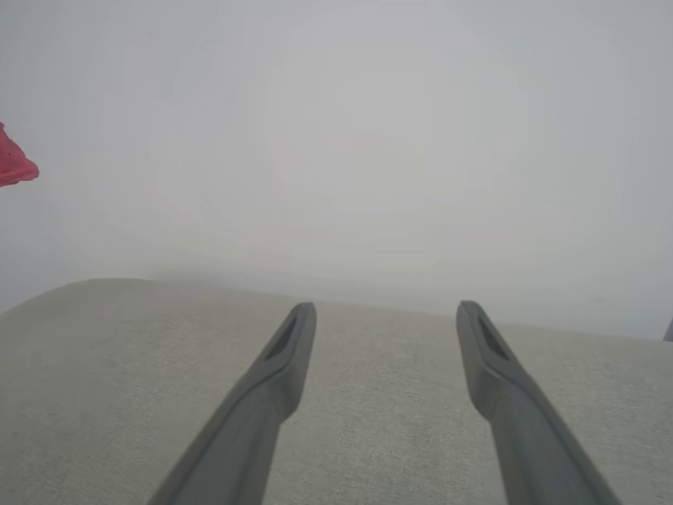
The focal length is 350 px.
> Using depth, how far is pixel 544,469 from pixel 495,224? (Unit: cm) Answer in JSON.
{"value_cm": 47.7}
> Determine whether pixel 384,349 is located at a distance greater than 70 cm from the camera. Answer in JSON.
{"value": false}
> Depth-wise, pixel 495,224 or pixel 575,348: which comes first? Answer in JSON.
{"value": "pixel 575,348"}
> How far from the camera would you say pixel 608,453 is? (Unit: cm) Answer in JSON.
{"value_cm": 22.6}
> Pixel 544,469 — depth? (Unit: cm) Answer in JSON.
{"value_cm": 5.5}
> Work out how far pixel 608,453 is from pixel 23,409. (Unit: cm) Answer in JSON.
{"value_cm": 49.6}
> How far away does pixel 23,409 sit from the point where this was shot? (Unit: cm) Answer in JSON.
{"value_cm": 34.5}
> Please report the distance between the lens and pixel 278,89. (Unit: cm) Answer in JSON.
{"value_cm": 50.9}
